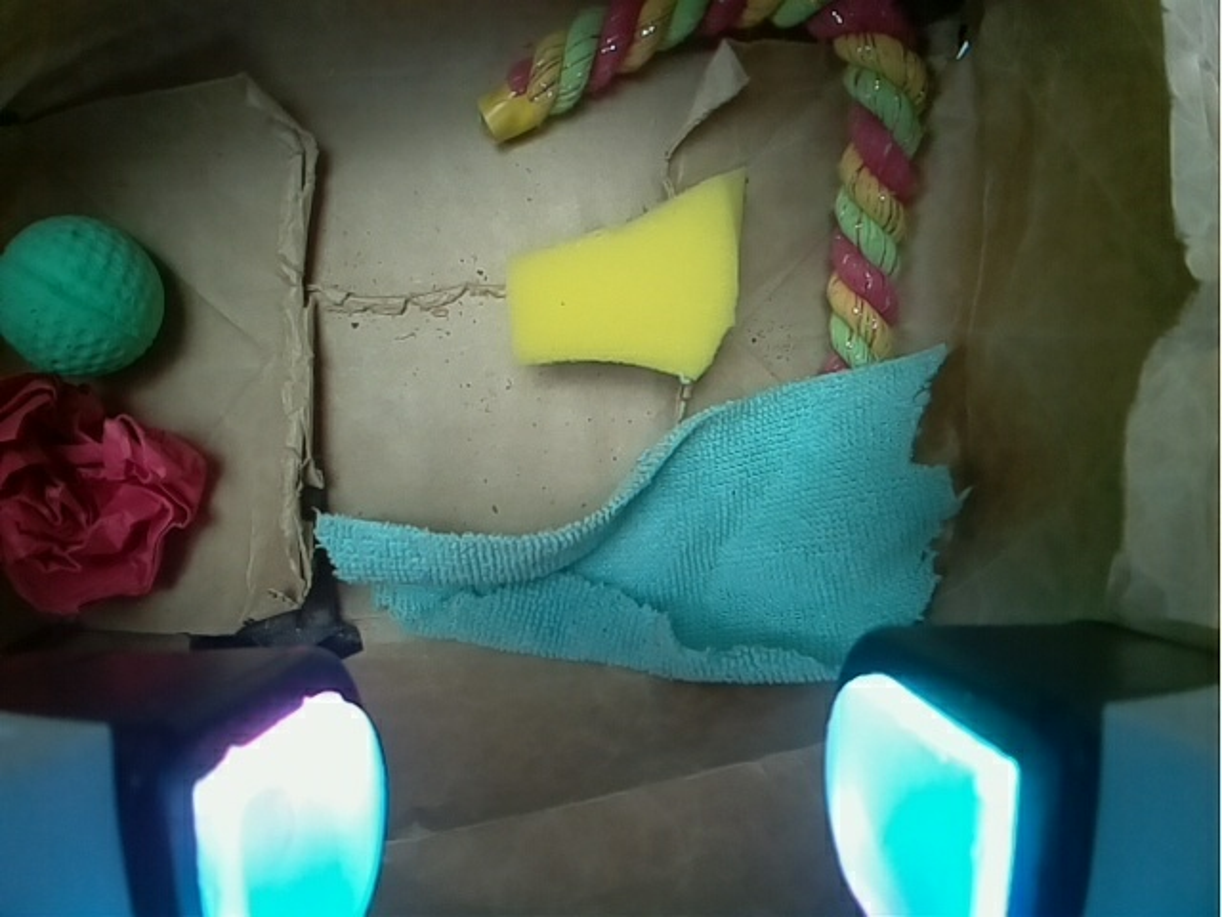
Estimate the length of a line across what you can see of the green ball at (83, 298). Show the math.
True size ≈ 3.9 cm
Endpoints: (83, 216), (83, 377)
Apparent size = 377 - 216 = 161 px
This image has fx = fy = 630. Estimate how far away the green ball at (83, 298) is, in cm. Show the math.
Depth = focal length * true size / apparent size = 630 * 3.9 / 161 = 15.3 cm
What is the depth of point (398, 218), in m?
0.176
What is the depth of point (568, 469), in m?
0.185
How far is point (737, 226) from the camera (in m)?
0.143
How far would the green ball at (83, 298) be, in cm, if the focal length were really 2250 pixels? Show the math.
Depth = focal length * true size / apparent size = 2250 * 3.9 / 161 = 54.5 cm
